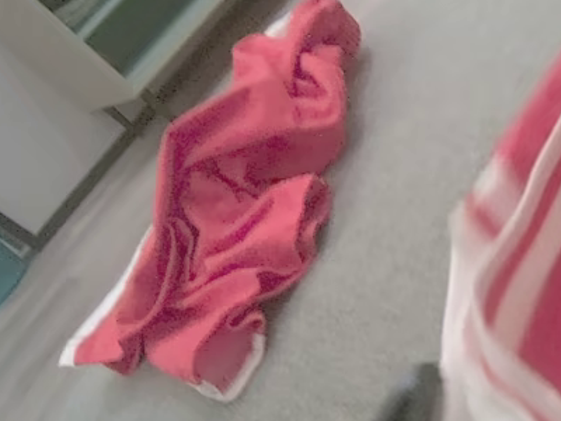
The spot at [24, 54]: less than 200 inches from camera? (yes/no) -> Yes.
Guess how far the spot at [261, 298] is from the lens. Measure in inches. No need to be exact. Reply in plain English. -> Roughly 12 inches.
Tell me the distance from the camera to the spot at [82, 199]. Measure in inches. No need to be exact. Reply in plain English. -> The depth is 96 inches.
